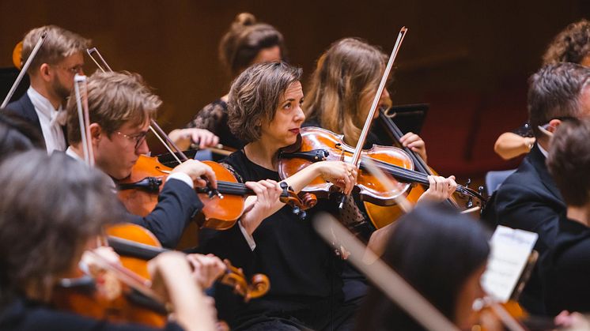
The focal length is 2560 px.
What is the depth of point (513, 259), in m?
5.62
